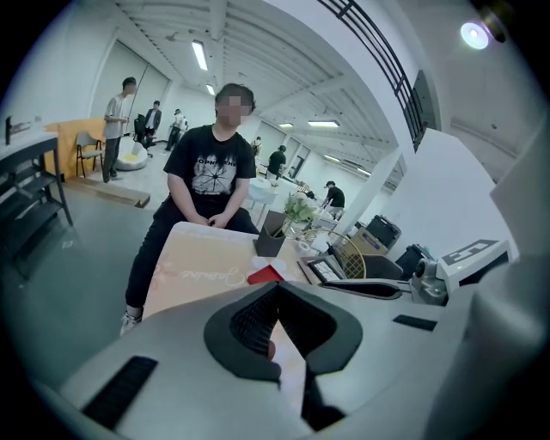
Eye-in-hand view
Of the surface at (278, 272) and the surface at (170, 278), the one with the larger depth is the surface at (278, 272).
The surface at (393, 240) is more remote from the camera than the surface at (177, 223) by 133 cm.
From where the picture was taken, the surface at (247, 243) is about 48 cm away.
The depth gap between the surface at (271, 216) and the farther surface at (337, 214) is 193 cm.
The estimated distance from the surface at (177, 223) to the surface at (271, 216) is 33 cm.
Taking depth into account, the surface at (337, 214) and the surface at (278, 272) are 232 cm apart.
